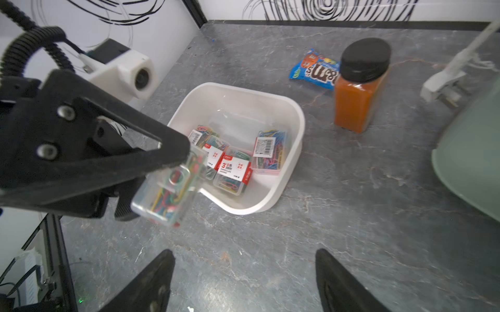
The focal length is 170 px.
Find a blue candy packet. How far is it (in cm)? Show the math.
Pixel: (316, 69)
Opposite edges: (312, 82), (319, 54)
Apparent size = √((319 − 312)² + (82 − 54)²) = 29 px
Actual size ≈ 5.0 cm
Distance = focal length × actual size / apparent size = 170 × 5.0 / 29 = 29.3 cm
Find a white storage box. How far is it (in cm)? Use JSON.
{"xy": [212, 98], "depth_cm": 34.7}
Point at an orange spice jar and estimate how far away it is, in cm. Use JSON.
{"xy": [367, 55], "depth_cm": 16.9}
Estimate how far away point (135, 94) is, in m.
0.174
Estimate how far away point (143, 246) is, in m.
0.332
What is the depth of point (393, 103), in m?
0.243
